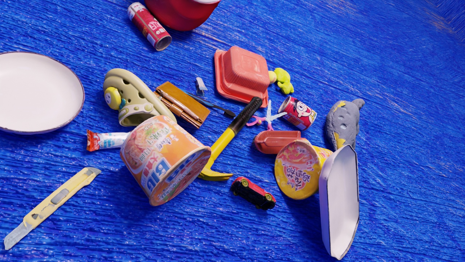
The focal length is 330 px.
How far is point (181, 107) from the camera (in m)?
0.760
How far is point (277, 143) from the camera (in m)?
0.816
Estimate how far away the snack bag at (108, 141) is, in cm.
66.5
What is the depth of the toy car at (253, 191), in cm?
73.8
